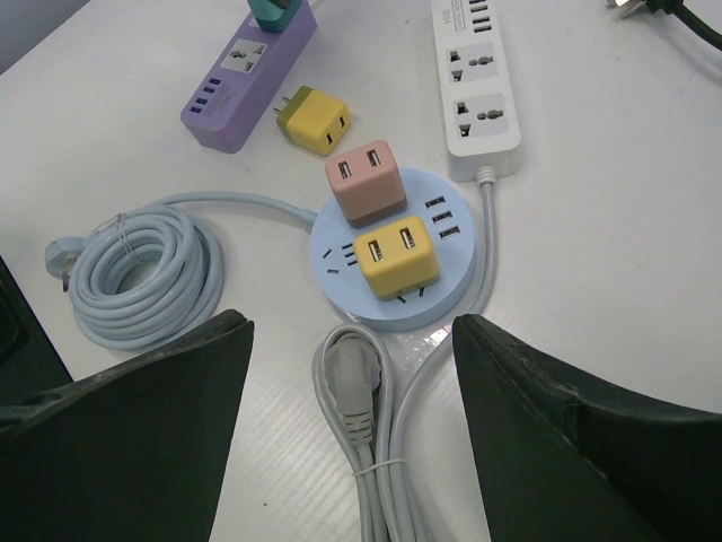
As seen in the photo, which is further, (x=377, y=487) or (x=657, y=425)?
(x=377, y=487)

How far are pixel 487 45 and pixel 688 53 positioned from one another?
0.144m

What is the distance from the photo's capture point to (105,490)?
0.066 meters

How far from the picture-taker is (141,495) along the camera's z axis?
77mm

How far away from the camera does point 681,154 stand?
29.0 centimetres

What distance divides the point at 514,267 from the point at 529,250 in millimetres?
15

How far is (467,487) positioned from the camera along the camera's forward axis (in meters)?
0.246

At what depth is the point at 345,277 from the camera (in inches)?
11.04

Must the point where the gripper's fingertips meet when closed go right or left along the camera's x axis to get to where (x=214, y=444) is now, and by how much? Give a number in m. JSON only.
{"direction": "left", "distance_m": 0.035}

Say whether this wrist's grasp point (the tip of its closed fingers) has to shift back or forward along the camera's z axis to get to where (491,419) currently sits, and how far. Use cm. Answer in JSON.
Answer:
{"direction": "back", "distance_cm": 3.9}

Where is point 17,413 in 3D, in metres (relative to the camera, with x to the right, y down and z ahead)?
(-0.048, 0.021, 0.062)

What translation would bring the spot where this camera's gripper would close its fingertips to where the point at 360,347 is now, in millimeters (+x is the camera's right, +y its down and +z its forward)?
(4, 27, 102)

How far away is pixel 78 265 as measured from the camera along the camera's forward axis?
1.033 feet

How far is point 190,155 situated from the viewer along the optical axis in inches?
15.33

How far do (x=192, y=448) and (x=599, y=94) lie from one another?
351 millimetres

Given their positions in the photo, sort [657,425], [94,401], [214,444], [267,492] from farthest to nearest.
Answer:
[267,492], [214,444], [94,401], [657,425]

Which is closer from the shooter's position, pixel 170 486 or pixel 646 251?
pixel 170 486

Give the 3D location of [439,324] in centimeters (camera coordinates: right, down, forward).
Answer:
(5.2, 3.6, 28.3)

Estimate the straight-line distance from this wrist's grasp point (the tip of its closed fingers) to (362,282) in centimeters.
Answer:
12.7

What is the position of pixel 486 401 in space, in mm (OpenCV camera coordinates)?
(33, 35, 114)

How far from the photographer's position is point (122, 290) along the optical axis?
0.343m

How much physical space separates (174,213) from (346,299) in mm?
148

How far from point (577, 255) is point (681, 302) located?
6.2 centimetres

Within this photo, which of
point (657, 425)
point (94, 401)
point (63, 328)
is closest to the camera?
point (657, 425)

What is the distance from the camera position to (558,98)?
32.7 cm

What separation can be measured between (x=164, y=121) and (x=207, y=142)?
0.072 m
